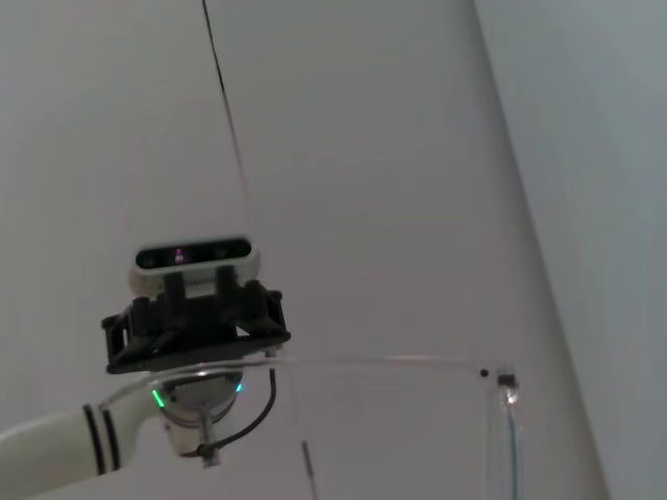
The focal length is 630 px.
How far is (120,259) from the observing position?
0.799m

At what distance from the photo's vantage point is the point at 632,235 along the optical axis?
0.670 metres

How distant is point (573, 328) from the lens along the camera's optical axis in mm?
827

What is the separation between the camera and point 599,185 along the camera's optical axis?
27.68 inches

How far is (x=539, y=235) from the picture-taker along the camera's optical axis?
0.852m

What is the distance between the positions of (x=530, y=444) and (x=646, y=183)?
15.72 inches

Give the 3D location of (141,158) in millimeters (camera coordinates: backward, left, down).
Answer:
(-809, 254, -118)

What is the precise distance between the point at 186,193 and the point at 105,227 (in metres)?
0.108

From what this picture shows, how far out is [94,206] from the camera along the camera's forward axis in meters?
0.800

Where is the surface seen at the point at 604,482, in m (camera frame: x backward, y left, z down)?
(-0.853, -0.354, 0.310)

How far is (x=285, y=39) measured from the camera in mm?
842

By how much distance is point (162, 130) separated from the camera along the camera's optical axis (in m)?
0.814

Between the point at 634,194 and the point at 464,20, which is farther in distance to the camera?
the point at 464,20

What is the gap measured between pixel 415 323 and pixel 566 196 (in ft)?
0.814

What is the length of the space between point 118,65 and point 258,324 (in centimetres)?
52.8

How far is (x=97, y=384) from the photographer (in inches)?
30.96

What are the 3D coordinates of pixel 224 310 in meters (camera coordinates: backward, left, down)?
(-0.428, 0.079, 0.040)

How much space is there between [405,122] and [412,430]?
0.411 metres

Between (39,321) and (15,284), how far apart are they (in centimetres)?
5.4
